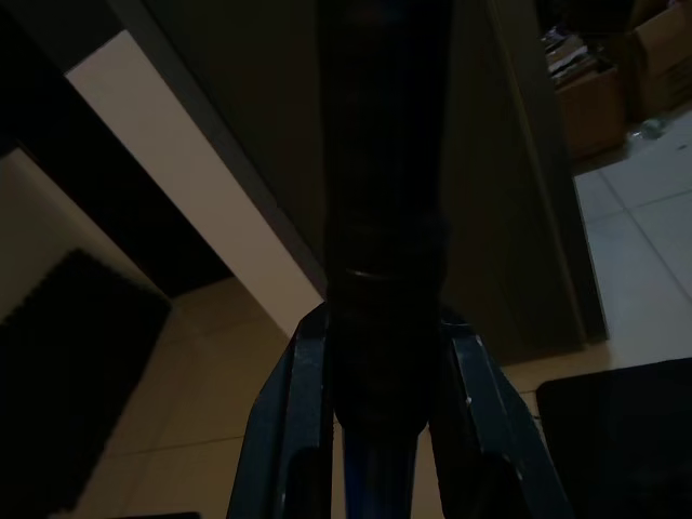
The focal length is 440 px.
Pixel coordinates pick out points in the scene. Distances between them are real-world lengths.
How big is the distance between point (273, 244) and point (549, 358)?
0.645 metres

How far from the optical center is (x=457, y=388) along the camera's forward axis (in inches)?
2.87

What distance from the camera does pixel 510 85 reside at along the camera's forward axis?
660 mm

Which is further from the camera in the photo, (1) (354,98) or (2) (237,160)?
(2) (237,160)

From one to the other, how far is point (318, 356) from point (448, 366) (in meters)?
0.023

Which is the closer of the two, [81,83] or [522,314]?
[81,83]

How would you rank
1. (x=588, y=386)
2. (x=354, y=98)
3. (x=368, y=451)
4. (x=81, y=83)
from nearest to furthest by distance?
(x=354, y=98), (x=368, y=451), (x=81, y=83), (x=588, y=386)

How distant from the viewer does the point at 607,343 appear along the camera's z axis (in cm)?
93.2

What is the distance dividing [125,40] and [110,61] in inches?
1.60

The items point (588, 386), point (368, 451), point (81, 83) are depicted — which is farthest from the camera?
point (588, 386)

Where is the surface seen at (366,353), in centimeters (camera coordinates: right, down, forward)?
(0.3, 1.7, 8.0)

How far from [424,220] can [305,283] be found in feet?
2.572

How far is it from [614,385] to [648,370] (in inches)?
2.72

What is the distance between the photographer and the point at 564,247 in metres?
0.815

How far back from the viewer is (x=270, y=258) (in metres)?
0.821

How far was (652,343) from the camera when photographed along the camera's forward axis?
88.9cm

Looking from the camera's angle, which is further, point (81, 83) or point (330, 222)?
point (81, 83)

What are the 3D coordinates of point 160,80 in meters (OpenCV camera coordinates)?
(-0.278, -0.262, 0.645)

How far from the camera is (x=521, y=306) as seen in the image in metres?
0.886

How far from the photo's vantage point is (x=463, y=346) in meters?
0.079

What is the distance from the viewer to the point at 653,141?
51.07 inches

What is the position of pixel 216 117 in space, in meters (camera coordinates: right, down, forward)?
(-0.220, -0.233, 0.726)

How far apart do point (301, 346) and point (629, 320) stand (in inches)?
41.79
